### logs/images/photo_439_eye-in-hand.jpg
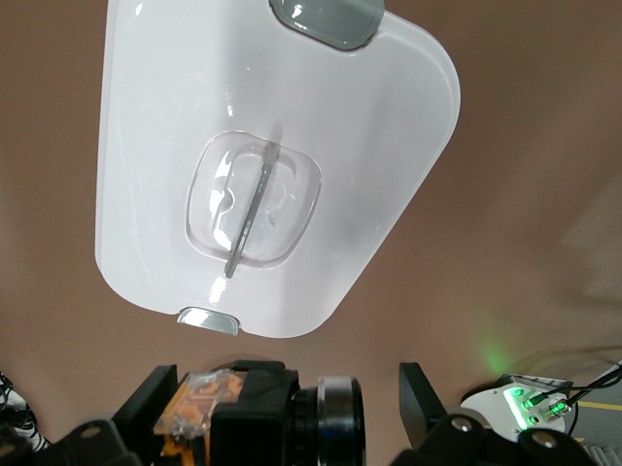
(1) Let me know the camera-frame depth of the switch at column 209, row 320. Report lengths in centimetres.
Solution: about 38.8 cm
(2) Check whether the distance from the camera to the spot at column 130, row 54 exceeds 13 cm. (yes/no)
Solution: yes
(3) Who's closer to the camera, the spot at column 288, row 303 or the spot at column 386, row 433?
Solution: the spot at column 288, row 303
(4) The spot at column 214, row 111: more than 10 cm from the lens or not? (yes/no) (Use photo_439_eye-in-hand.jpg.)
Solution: yes
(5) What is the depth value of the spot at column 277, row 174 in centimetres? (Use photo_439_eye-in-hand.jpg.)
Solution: about 28.6 cm
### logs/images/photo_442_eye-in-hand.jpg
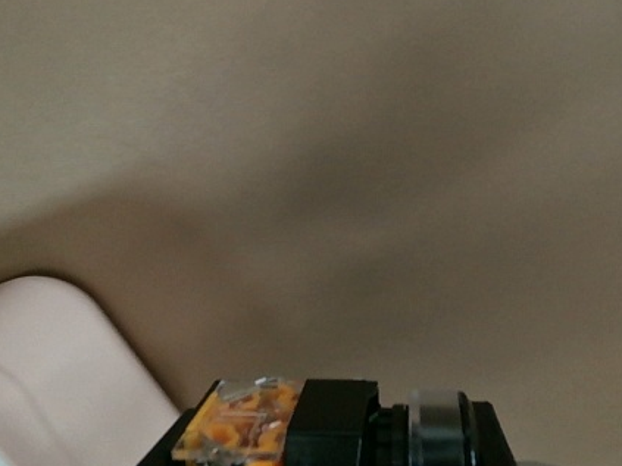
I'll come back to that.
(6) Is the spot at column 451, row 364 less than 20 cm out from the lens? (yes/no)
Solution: no
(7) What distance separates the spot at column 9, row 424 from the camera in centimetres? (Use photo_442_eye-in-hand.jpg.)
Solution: about 32.8 cm
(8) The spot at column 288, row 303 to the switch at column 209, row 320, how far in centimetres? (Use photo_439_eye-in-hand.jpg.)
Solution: about 8.5 cm
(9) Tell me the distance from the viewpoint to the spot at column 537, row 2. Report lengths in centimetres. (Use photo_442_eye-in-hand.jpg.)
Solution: about 26.2 cm
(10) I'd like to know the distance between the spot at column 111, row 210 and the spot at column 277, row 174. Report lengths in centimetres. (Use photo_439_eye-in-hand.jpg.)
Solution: about 14.1 cm
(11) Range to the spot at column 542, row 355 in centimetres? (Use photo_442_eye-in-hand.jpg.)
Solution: about 36.3 cm
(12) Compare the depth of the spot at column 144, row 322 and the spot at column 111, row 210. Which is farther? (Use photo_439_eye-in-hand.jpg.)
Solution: the spot at column 144, row 322
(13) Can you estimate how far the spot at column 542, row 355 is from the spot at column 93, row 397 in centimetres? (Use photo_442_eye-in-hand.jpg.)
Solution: about 29.6 cm
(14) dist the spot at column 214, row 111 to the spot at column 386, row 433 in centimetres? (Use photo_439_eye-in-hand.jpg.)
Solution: about 91.2 cm
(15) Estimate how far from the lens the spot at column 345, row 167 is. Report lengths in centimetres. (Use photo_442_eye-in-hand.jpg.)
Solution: about 33.2 cm
